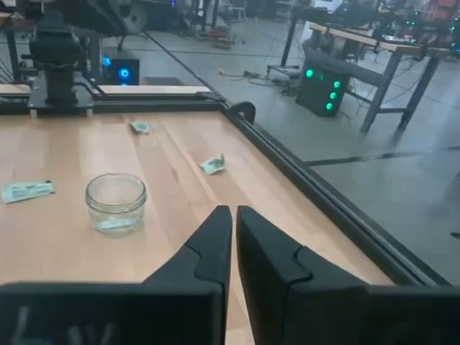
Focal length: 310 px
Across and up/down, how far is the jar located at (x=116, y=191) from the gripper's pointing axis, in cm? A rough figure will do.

left 12 / down 10

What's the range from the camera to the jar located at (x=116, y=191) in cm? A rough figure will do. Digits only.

39

